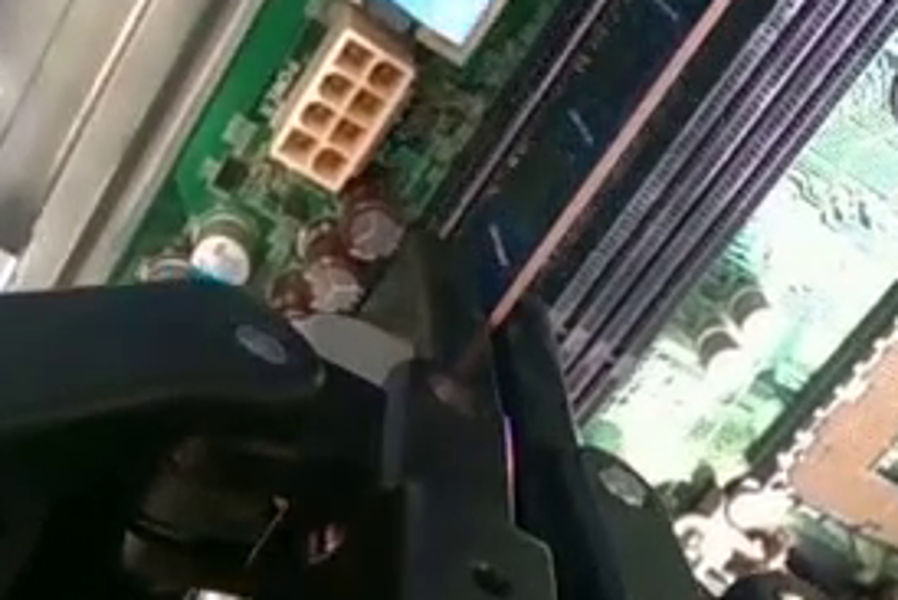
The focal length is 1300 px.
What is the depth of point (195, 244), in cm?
16.5
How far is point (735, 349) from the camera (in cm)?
18.1
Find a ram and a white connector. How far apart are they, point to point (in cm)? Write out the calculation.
Ram: at (706, 21), depth ≈ 13.8 cm
White connector: at (349, 106), depth ≈ 15.3 cm
Difference across the image ≈ 3.9 cm
Depth difference = 15.3 − 13.8 = 1.5 cm
Total distance = √(difference across the image² + depth difference²) = √(3.9² + 1.5²) = 4.2 cm
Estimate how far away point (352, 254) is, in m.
0.162
